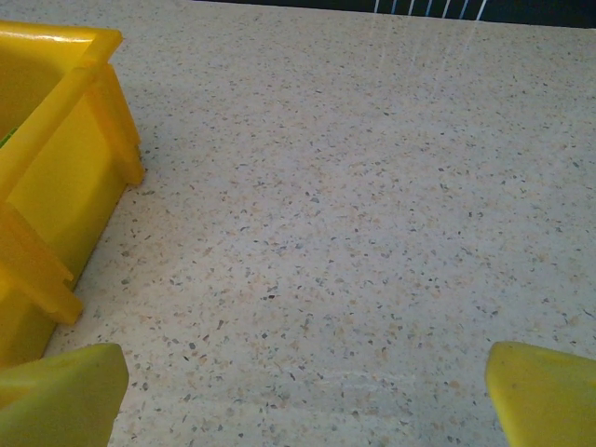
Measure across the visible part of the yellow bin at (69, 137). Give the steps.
Actual size ≈ 14.5 cm
Opposite edges: (71, 27), (71, 323)
Size in pixels = 323 - 27 = 296 px
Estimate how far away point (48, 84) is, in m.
0.198
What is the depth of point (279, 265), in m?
0.194
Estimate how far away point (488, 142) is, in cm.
26.5
